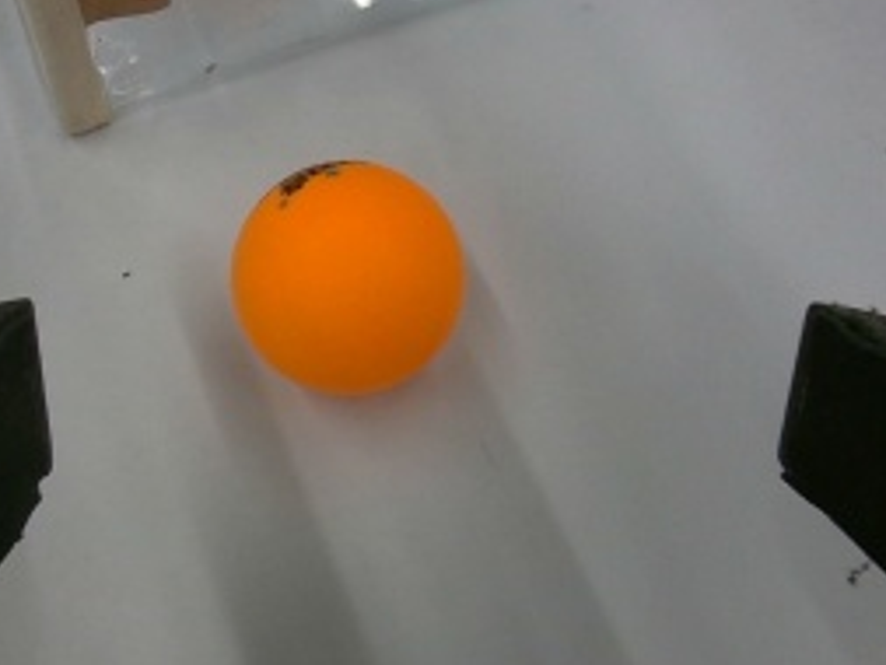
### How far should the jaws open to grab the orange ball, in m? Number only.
0.037

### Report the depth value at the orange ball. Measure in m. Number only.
0.115

